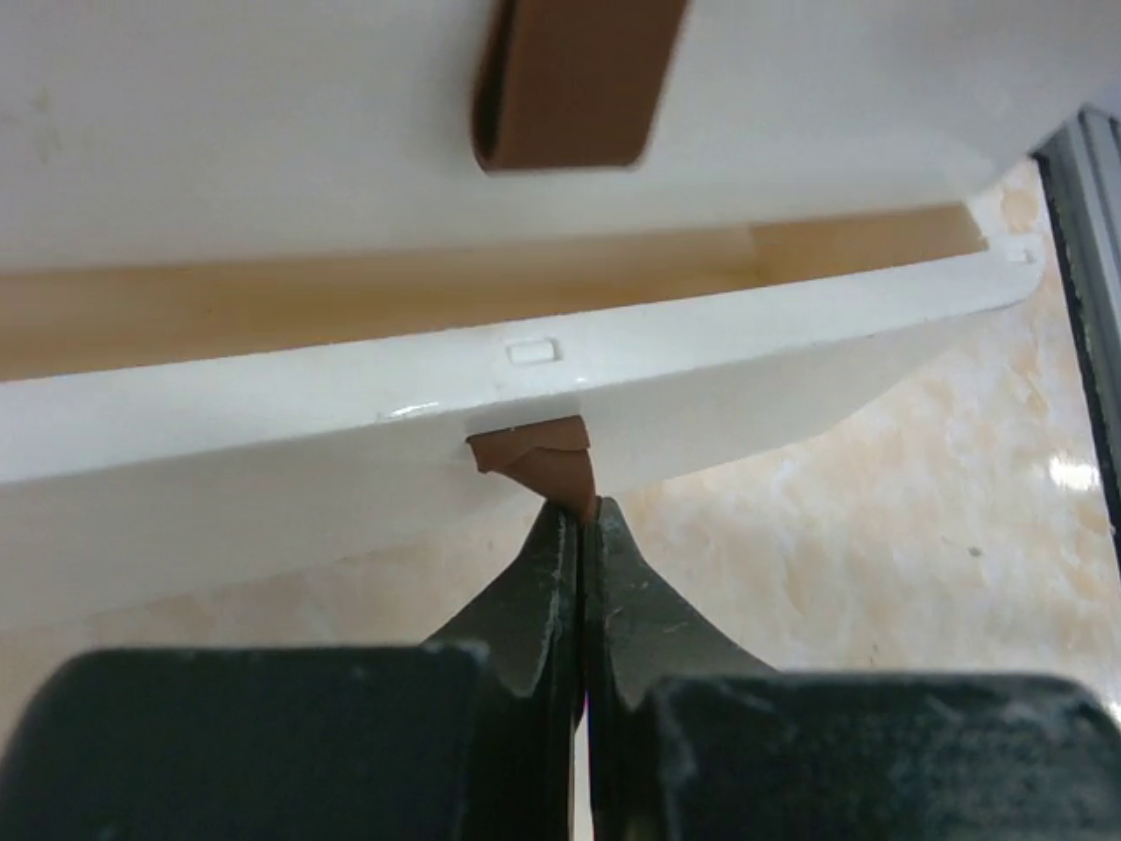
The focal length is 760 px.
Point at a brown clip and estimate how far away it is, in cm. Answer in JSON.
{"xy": [578, 53], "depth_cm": 8.3}
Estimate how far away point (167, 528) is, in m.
0.12
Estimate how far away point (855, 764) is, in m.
0.03
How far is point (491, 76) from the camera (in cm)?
8.8
